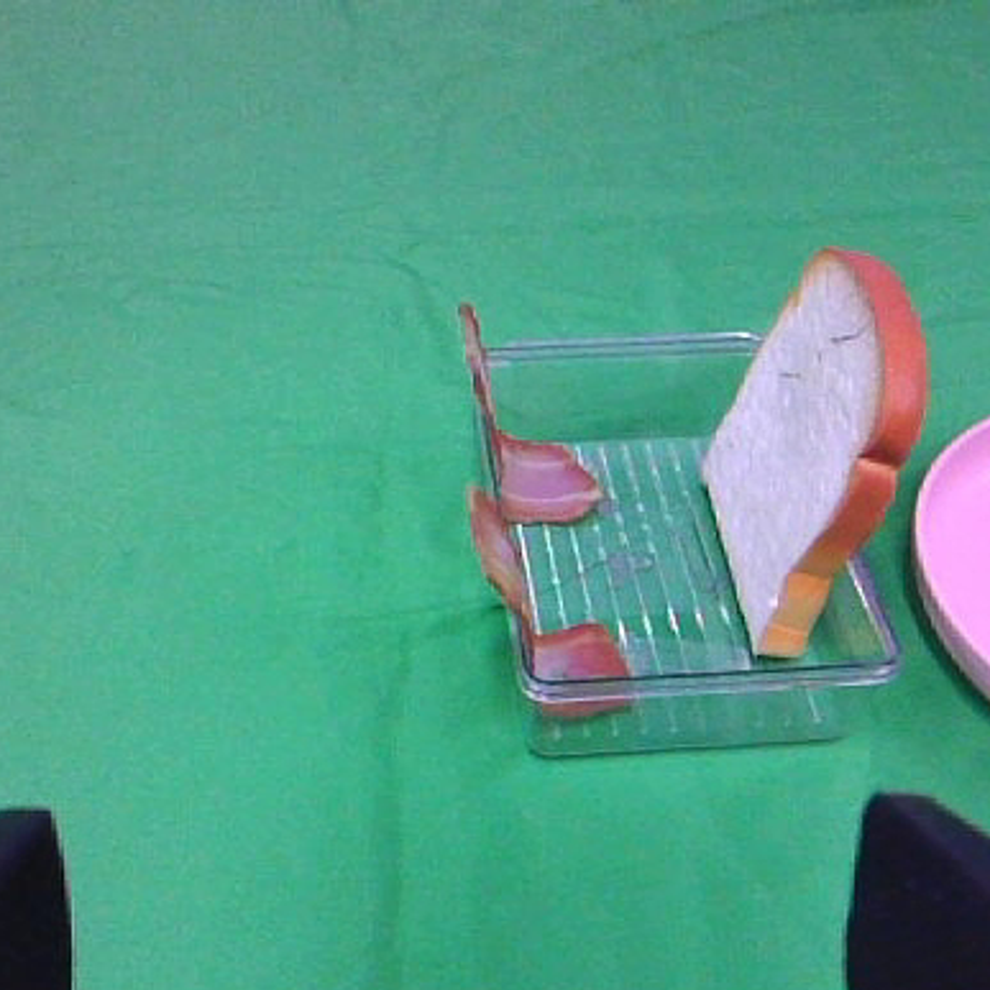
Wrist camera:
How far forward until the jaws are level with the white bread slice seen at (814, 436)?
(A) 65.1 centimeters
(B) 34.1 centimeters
B
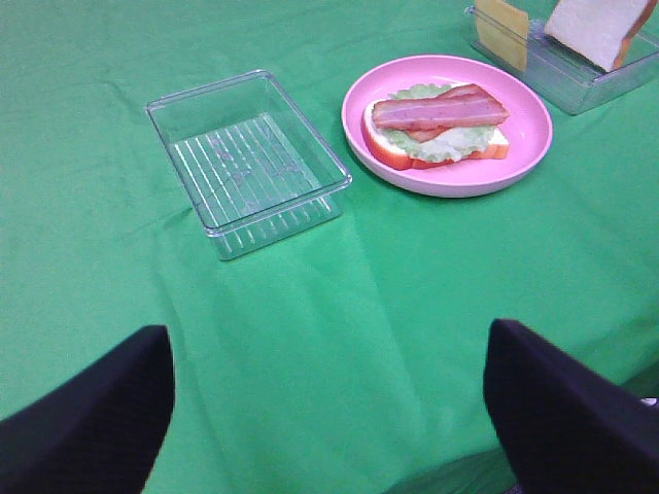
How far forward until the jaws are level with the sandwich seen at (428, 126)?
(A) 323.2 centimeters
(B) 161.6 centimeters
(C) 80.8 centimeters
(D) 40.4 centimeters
D
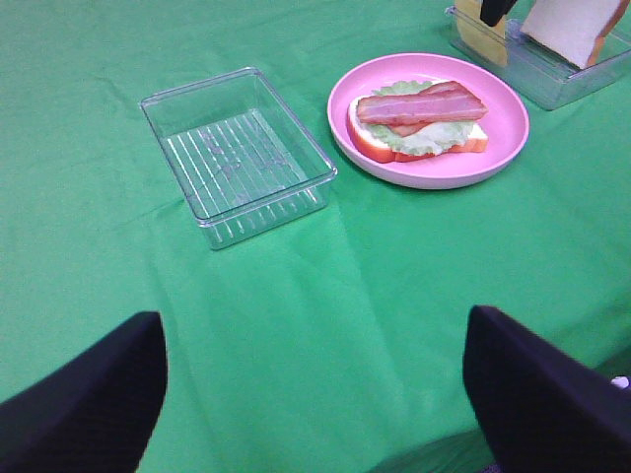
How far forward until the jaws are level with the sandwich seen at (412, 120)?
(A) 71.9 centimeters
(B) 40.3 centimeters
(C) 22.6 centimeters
B
